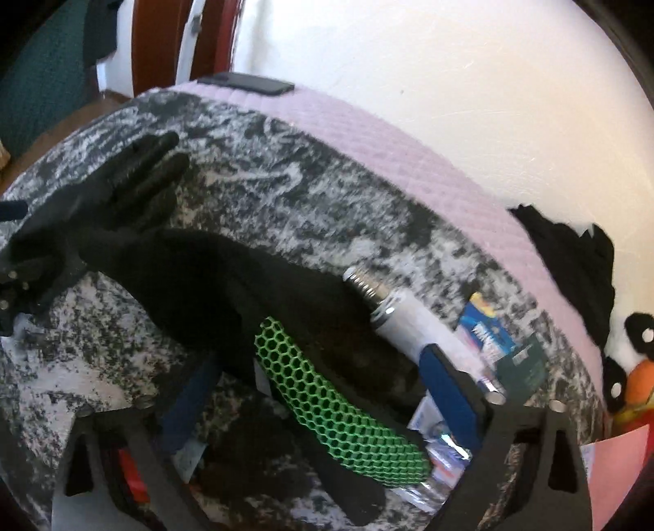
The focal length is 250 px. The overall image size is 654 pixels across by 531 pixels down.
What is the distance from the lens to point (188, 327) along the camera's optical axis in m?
0.107

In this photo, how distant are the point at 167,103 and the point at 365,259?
349mm

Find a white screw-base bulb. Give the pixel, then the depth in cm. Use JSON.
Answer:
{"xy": [393, 315], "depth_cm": 12.6}

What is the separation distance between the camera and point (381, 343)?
0.440 feet

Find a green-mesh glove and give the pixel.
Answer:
(339, 409)

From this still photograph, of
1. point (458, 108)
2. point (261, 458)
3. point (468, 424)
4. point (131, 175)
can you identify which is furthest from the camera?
point (458, 108)

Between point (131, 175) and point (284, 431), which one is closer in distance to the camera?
point (284, 431)

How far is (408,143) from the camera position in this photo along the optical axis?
31.9 cm

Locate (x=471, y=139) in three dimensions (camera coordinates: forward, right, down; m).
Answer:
(0.352, 0.276, -0.254)

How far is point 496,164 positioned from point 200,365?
519 mm

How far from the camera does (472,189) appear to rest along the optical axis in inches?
11.98

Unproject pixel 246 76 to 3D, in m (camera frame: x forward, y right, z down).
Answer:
(0.339, -0.139, -0.373)

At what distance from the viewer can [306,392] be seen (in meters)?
0.079

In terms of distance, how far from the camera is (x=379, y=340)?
0.135m

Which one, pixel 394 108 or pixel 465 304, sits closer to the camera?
pixel 465 304

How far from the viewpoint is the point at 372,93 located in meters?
0.398

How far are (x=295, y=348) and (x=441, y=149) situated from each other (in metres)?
0.482

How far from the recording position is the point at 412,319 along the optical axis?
0.405 feet

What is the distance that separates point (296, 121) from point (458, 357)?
0.954 ft
